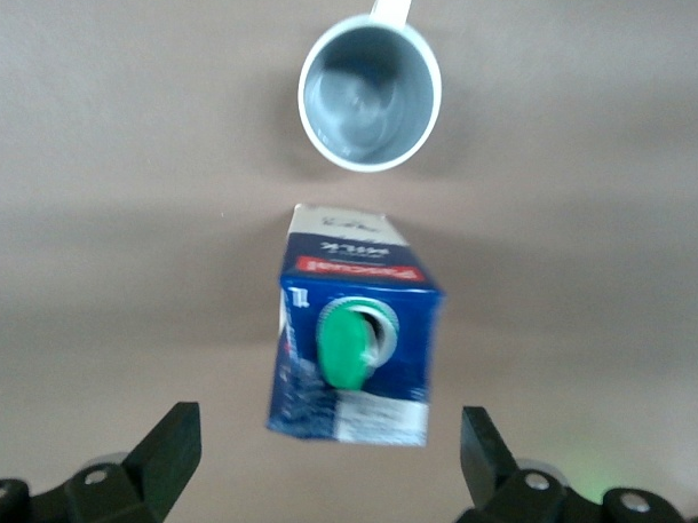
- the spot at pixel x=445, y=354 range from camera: 41cm
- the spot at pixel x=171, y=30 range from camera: 32cm
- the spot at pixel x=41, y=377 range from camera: 40cm
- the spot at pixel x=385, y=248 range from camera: 25cm
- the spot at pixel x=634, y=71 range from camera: 35cm
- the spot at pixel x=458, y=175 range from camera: 36cm
